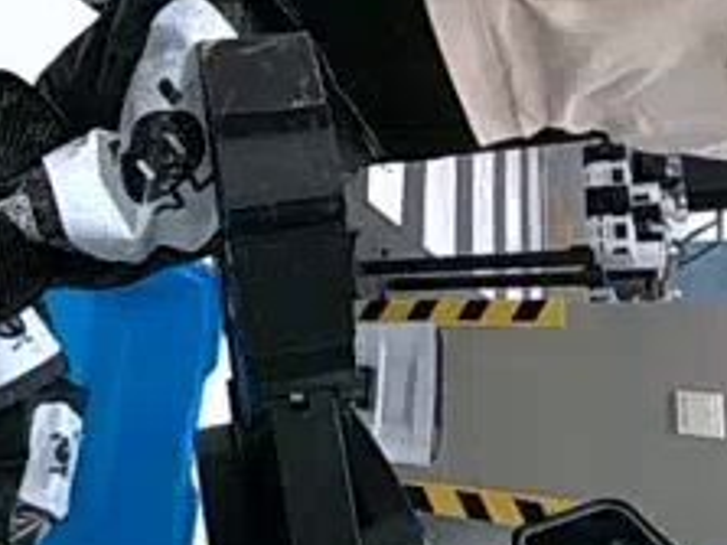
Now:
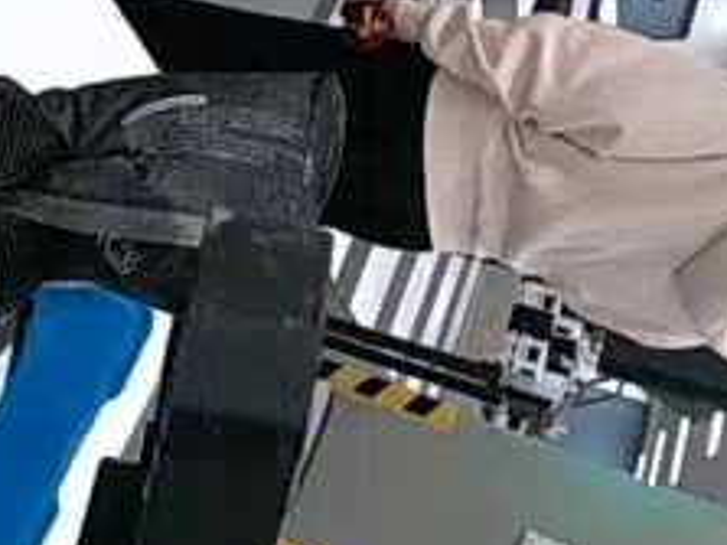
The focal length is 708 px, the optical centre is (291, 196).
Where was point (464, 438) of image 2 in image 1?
[579, 324]
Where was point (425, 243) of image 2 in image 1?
[470, 141]
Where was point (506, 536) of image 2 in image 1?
[658, 404]
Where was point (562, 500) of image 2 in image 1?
[701, 349]
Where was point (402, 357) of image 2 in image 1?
[493, 272]
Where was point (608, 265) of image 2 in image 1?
[661, 83]
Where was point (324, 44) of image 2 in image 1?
out of view
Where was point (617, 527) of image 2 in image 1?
out of view
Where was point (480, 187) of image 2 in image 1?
[503, 56]
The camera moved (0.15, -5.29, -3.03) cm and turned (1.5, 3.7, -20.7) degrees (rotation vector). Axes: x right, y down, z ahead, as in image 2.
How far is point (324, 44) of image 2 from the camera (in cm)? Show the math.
Same point in image 1: out of view, so can't triangulate
Depth ≈ 113.5 cm
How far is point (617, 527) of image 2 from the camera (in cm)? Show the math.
Same point in image 1: out of view, so can't triangulate
Depth ≈ 207.8 cm
